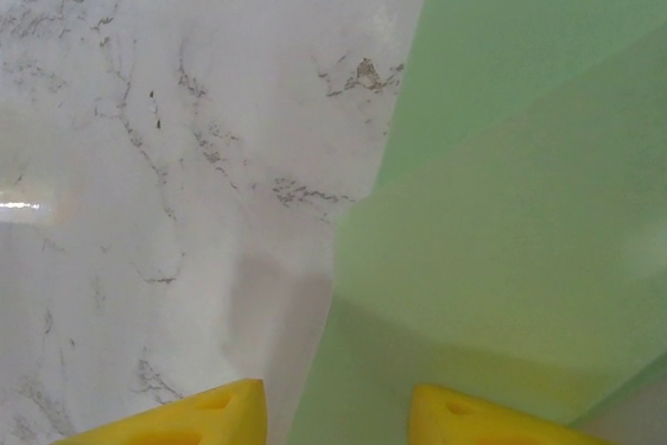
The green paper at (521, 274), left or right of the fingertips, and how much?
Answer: Best guess: 2.7 centimetres right.
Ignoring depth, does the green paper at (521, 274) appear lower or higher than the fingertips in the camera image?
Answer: The green paper at (521, 274) is higher in the camera image.
